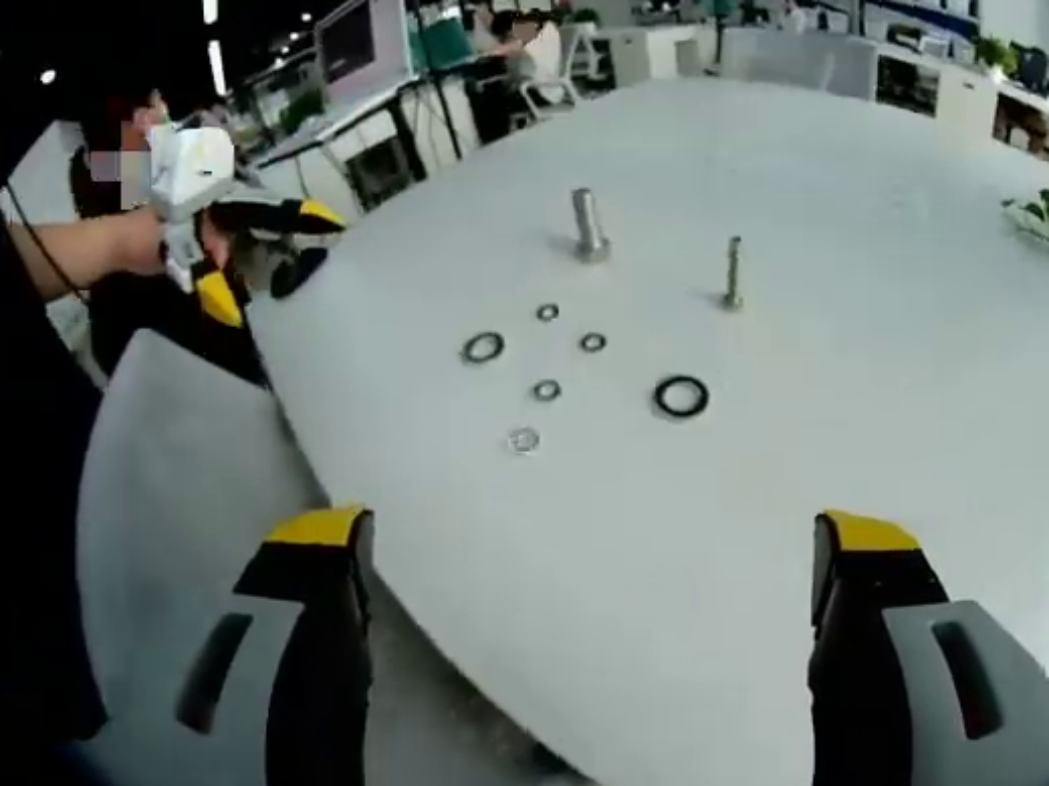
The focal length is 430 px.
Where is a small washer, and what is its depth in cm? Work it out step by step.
Position in the image: (668, 383)
Endpoints: (654, 397), (709, 397)
Apparent span = 709 - 654 = 55 px
Real span ≈ 3.4 cm
Distance from the camera = focal length · real span / apparent span = 430 · 3.4 / 55 = 26.6 cm
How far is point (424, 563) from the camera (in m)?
0.207
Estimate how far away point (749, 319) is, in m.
0.294
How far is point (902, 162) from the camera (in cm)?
44.7
